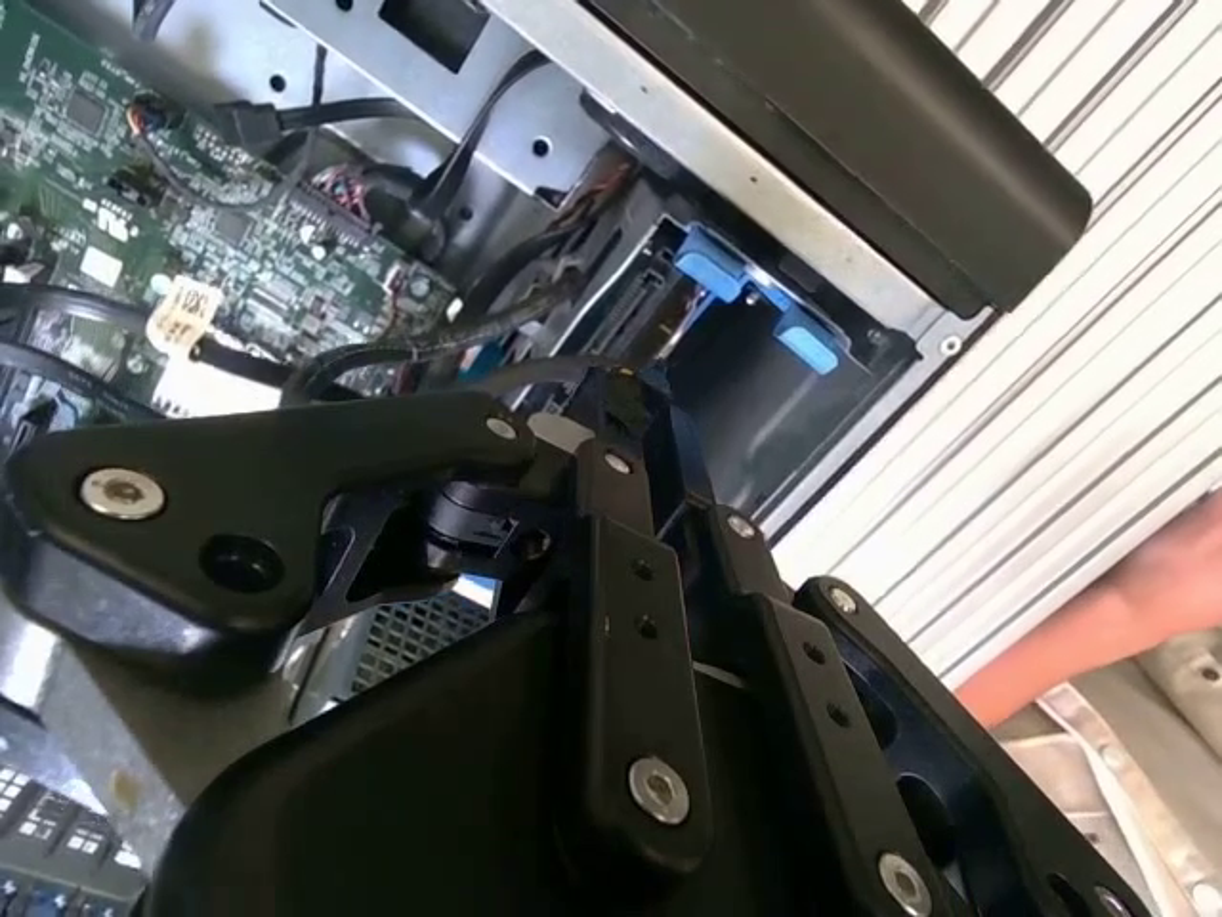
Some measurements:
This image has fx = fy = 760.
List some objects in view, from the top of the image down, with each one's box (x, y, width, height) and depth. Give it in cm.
- green circuit board: [0, 0, 454, 397]; 30.5 cm
- black cable: [134, 46, 193, 166]; 26.9 cm
- black cable: [418, 52, 132, 168]; 21.8 cm
- black cable: [277, 97, 143, 37]; 25.8 cm
- black cable: [359, 162, 65, 42]; 28.3 cm
- blue plastic latch: [674, 227, 73, 75]; 16.9 cm
- black cable: [0, 285, 147, 49]; 18.6 cm
- blue plastic latch: [773, 309, 65, 65]; 17.9 cm
- black cable: [189, 336, 174, 65]; 19.5 cm
- black cable: [0, 340, 162, 80]; 17.2 cm

